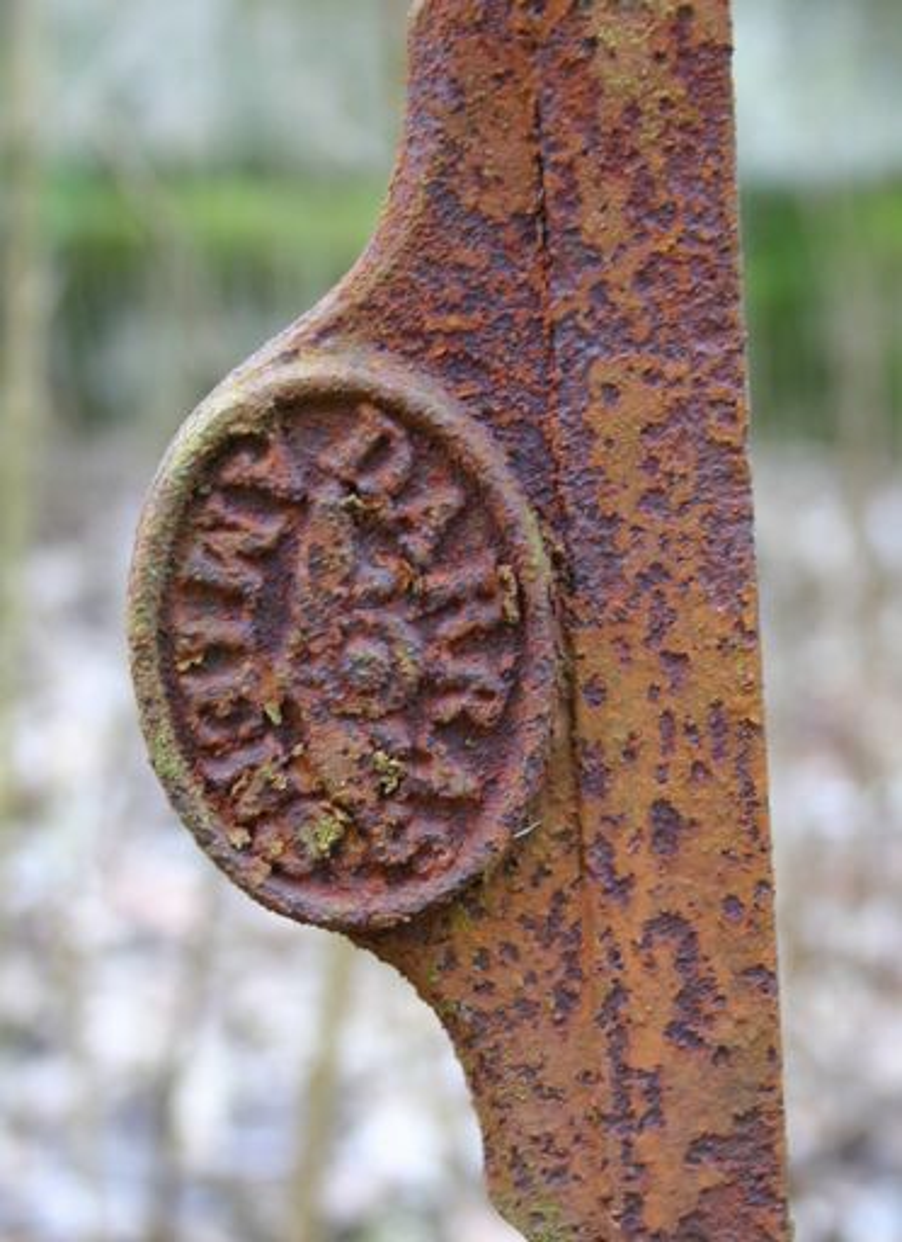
The true width of the embossed seal is 4.7 cm.
Looking through the camera, the embossed seal is about 33.7 cm away.
